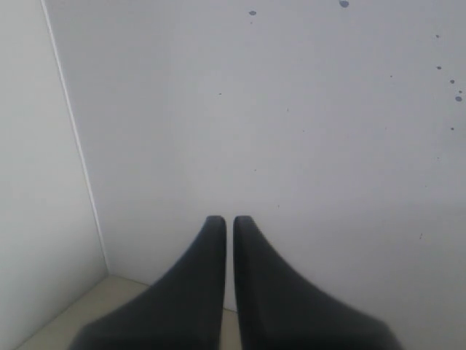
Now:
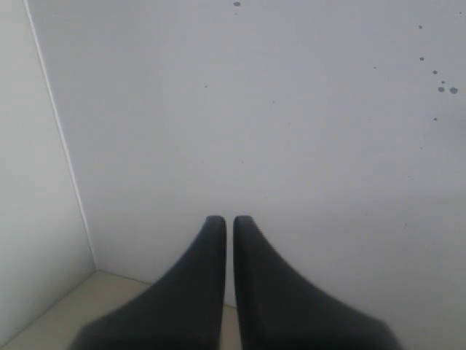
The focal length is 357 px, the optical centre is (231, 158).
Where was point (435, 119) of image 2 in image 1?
[451, 128]
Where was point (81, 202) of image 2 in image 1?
[94, 206]
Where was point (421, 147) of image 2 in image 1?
[437, 157]
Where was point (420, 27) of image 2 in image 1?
[437, 36]
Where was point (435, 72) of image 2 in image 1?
[452, 81]
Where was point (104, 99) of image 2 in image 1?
[119, 106]
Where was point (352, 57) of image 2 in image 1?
[367, 65]
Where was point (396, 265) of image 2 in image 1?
[411, 276]
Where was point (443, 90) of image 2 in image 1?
[460, 99]
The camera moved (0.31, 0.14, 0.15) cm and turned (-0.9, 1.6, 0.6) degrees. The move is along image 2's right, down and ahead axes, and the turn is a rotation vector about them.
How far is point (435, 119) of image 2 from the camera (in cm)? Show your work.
In image 1: (451, 128)
Lens distortion: small
Without the rotation = (451, 128) rotated by (0.9, -1.6, -0.6) degrees = (437, 121)
Parallax in x = 437 − 435 = 2 px, too small to triangulate
Estimated depth ≈ 33.3 cm
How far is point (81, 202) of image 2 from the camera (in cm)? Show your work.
In image 1: (94, 206)
Lens distortion: small
Without the rotation = (94, 206) rotated by (0.9, -1.6, -0.6) degrees = (83, 202)
Parallax in x = 83 − 81 = 2 px, too small to triangulate
Estimated depth ≈ 61.3 cm
